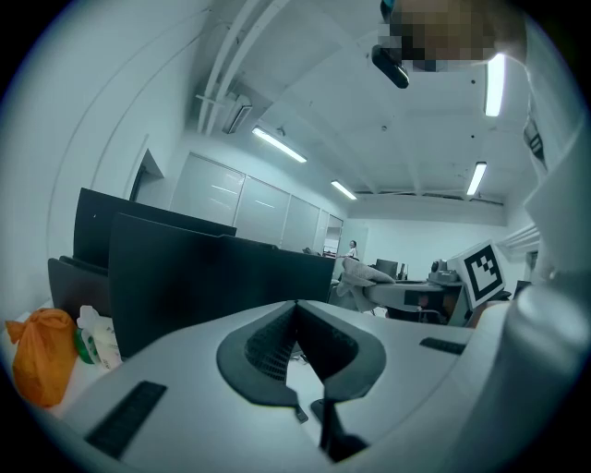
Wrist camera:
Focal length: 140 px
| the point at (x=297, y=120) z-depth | 8 feet |
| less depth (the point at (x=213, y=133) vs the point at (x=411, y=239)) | the point at (x=213, y=133) |
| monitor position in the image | (x=212, y=277) |
